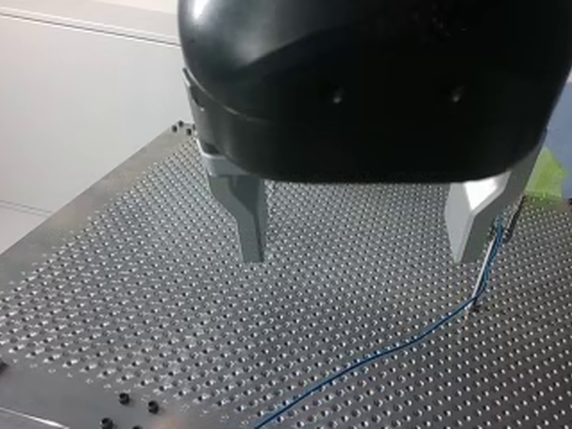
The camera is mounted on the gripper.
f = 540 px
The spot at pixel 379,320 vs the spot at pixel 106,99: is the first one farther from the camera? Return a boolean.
false
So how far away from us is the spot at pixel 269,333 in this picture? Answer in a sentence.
The camera is 61.9 cm from the spot at pixel 269,333.
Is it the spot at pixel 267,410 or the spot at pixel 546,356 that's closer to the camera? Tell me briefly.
Going with the spot at pixel 267,410.
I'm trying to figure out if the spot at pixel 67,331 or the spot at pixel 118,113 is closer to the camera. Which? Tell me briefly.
the spot at pixel 67,331
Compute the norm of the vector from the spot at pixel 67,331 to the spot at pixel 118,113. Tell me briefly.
roughly 124.0 cm
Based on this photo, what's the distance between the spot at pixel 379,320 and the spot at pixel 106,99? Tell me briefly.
133.4 cm or so.
